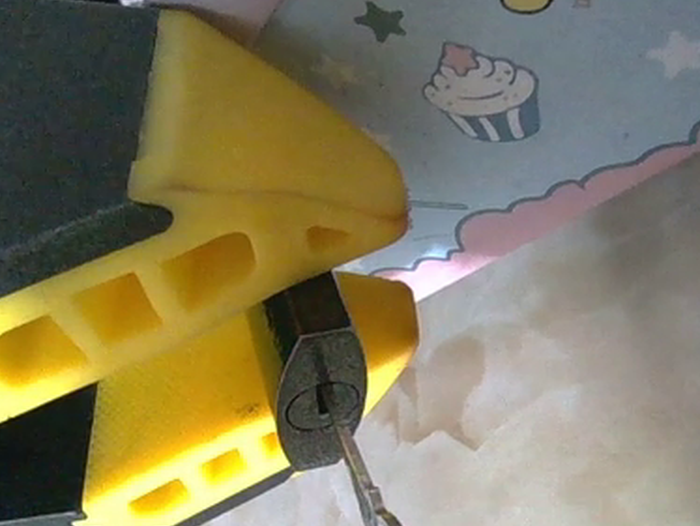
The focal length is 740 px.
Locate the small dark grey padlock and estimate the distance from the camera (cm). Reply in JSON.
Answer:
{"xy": [319, 390], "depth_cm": 10.1}

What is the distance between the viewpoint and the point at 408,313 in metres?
0.12

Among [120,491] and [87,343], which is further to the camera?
[120,491]

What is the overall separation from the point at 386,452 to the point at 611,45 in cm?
12.3

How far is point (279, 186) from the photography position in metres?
0.09

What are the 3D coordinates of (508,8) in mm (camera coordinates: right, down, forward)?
(21, -34, 99)

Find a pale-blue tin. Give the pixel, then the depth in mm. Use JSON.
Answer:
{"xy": [547, 29], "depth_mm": 101}

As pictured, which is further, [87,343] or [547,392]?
[547,392]

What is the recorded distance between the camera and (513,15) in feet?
0.33

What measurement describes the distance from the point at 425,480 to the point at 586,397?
0.176 ft

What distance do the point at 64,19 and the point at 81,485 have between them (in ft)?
0.22

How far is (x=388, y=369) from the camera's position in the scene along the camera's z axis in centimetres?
12.2

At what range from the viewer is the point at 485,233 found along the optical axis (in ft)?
0.45

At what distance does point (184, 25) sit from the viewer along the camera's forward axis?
0.10m

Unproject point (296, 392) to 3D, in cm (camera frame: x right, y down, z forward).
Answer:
(-0.7, 1.8, 10.0)

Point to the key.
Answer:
(364, 480)

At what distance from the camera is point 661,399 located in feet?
0.38

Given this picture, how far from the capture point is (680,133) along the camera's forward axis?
115mm

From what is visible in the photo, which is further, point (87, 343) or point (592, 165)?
point (592, 165)
